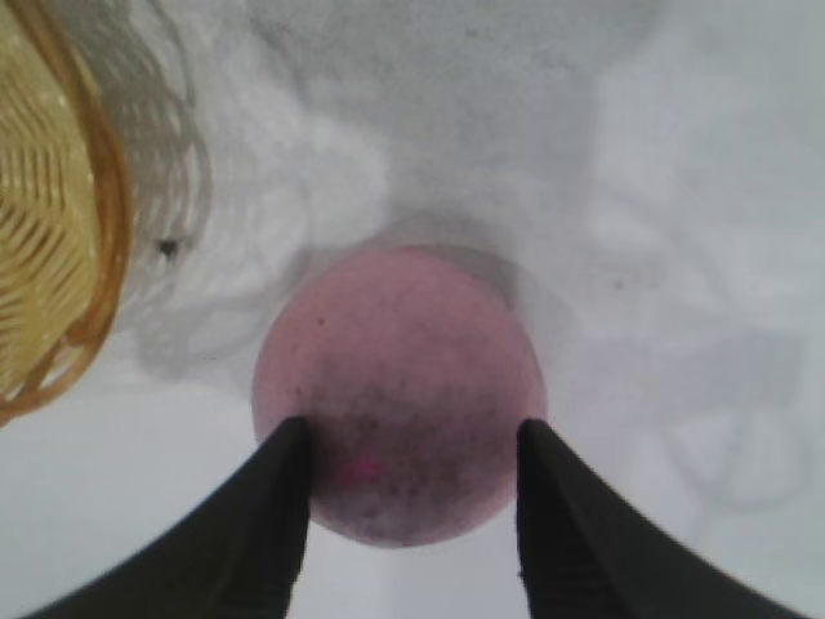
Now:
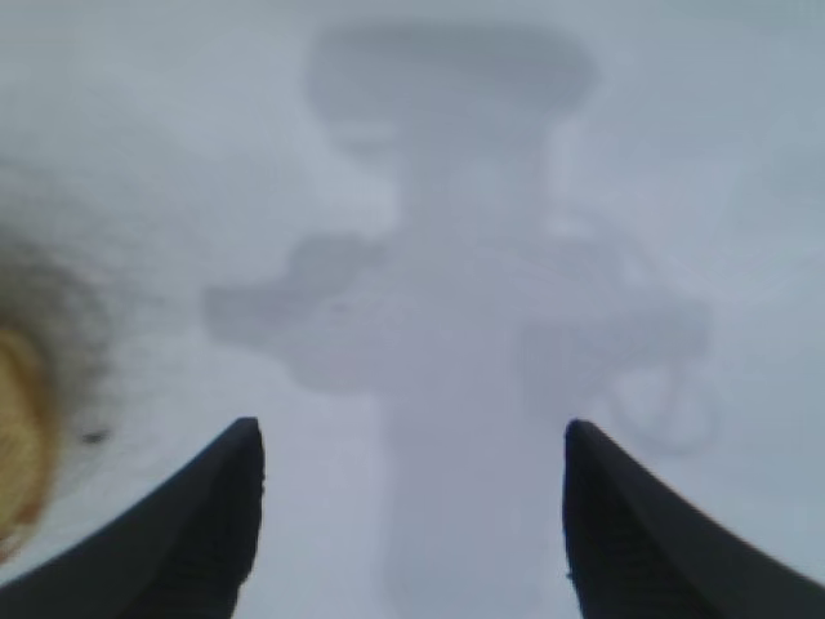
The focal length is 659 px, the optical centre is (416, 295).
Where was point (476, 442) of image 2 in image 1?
[765, 309]
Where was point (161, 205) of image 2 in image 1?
out of view
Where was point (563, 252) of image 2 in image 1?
out of view
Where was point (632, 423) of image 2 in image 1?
out of view
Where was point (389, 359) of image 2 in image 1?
[659, 169]
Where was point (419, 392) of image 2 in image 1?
[695, 225]
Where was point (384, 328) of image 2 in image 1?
[661, 118]
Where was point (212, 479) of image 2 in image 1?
on the gripper
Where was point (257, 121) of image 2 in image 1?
out of view
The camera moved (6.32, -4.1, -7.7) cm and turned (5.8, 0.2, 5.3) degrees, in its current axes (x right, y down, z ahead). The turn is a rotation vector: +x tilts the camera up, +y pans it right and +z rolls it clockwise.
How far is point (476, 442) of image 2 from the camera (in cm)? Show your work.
Match in image 1: (765, 309)
Lens distortion: small
Corrected for the turn = (765, 309) rotated by (-5.8, -0.2, -5.3) degrees = (767, 343)
Parallax in x = 767 - 476 = 291 px
Pixels from centre = 767 - 416 = 351 px
Depth = (focal length * move right - pixels from centre * move ahead) / parallax = (659 * 6.32 - 351 * (-7.7)) / 291 = (4164.88 - (-2702.7)) / 291 = 6867.58 / 291 = 23.6 cm
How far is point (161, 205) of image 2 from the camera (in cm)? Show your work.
Match in image 1: out of view, so can't triangulate
Depth ≈ 22.7 cm
